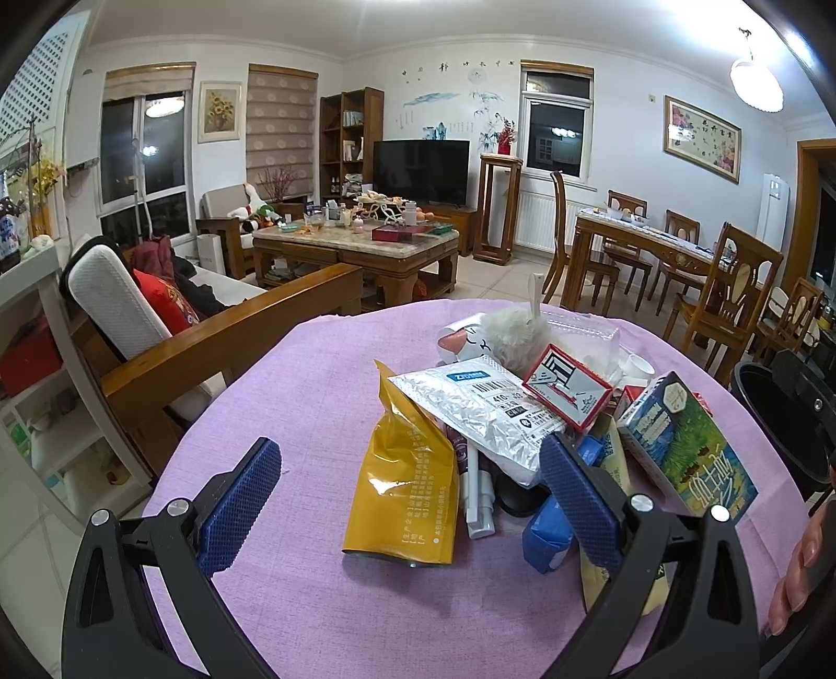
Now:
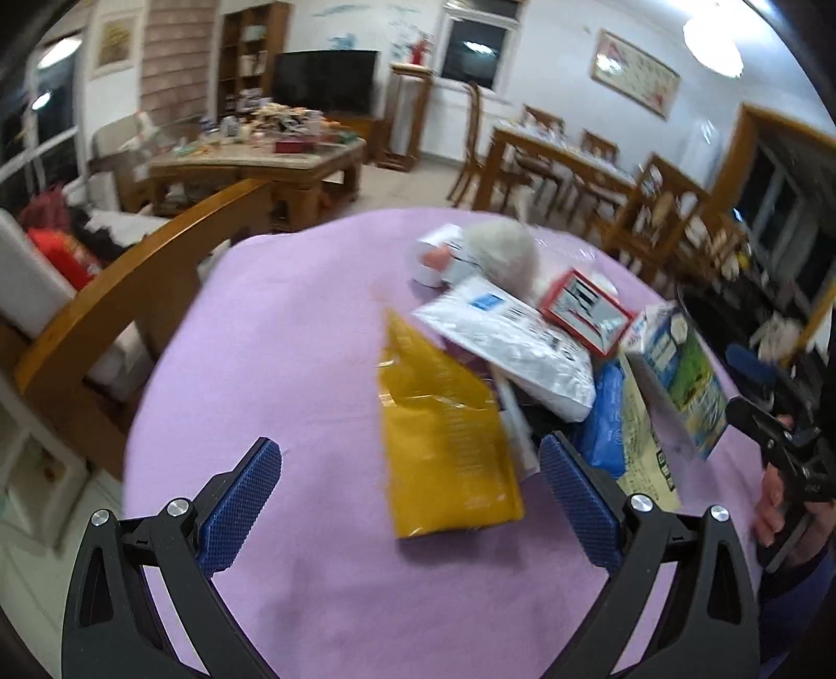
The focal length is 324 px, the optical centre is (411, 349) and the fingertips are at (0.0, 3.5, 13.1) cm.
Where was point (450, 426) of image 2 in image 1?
[415, 476]
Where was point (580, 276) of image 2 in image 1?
[556, 350]
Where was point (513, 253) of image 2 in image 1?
[521, 336]
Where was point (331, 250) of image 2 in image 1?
[376, 332]
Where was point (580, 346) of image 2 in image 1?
[553, 417]
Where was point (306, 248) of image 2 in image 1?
[357, 329]
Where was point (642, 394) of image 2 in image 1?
[629, 469]
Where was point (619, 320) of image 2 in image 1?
[598, 392]
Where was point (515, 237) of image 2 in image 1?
[524, 321]
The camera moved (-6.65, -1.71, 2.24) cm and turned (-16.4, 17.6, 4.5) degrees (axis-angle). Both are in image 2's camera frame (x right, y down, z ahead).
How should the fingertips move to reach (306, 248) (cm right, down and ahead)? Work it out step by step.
Match in image 1: (357, 329)
Lens distortion: too large to triangulate
Estimated depth ≈ 26.9 cm
Right of the camera ≈ -9.3 cm
Down from the camera ≈ -9.0 cm
Offset = (right, down, depth) − fingertips = (-9.3, -9.0, 26.9) − (0.0, 3.5, 13.1) = (-9.3, -12.5, 13.8) cm
Between the fingers? no
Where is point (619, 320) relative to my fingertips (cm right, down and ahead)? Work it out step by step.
Match in image 1: (598, 392)
Lens distortion: too large to triangulate
Estimated depth ≈ 14.0 cm
Right of the camera ≈ 10.6 cm
Down from the camera ≈ -1.5 cm
Offset = (right, down, depth) − fingertips = (10.6, -1.5, 14.0) − (0.0, 3.5, 13.1) = (10.6, -5.0, 0.9) cm
Between the fingers? no
